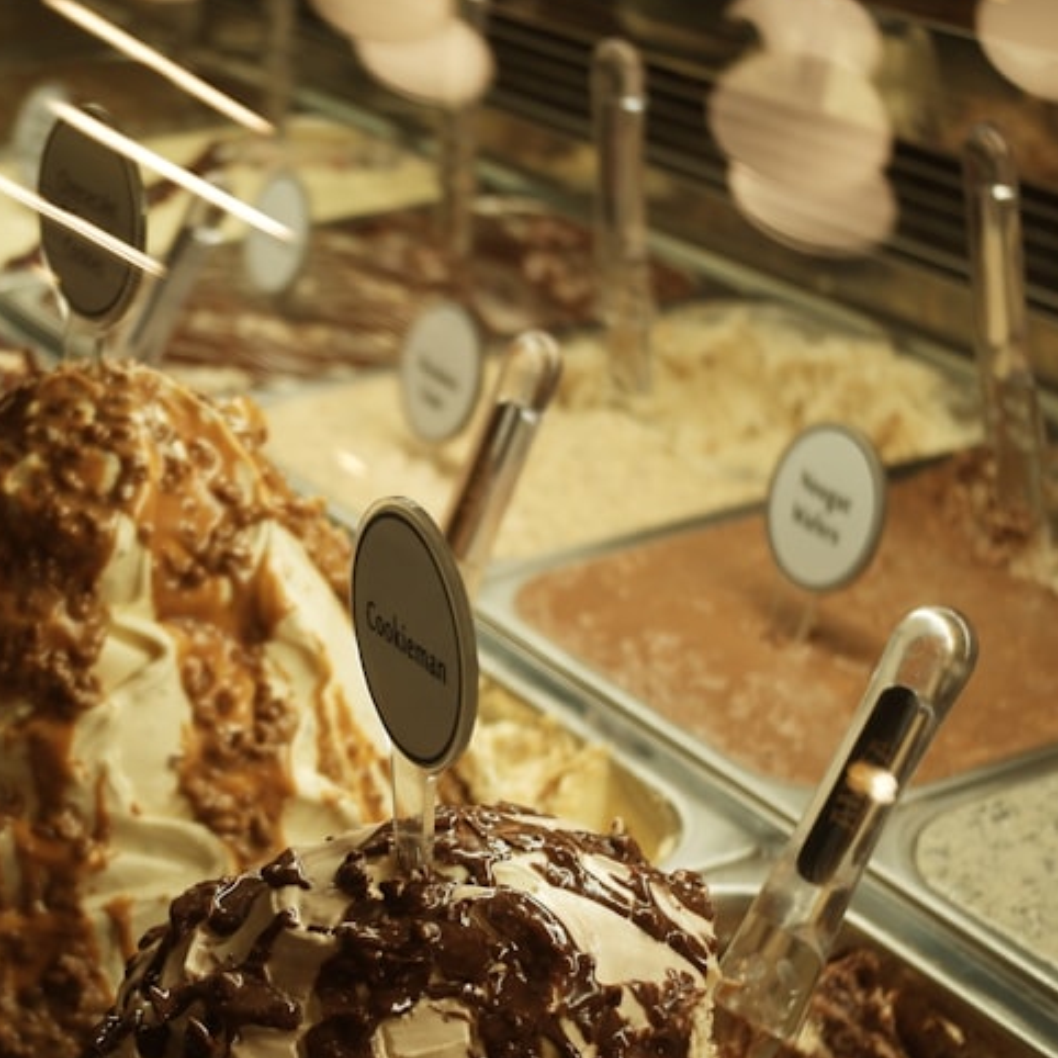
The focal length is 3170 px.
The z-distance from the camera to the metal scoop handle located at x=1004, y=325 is 48.5 inches.
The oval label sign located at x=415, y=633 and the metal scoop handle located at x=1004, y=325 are 18.2 inches apart.
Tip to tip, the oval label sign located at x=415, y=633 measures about 3.0 inches.
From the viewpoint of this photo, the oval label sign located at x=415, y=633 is 33.9 inches away.
